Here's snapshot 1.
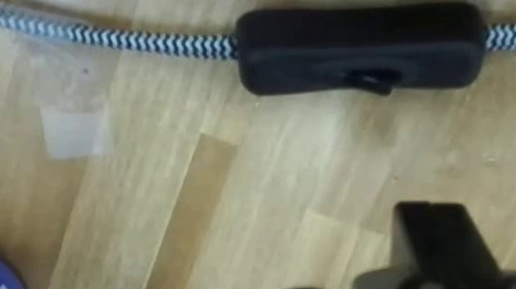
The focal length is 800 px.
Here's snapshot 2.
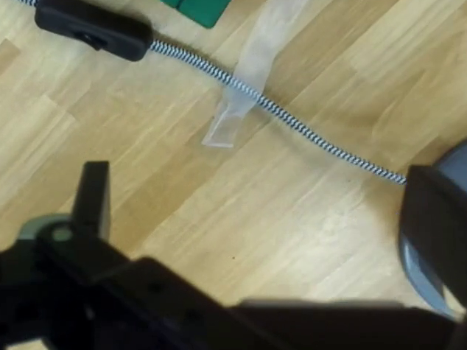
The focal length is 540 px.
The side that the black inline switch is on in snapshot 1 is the right.
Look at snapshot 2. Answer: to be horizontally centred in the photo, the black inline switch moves right.
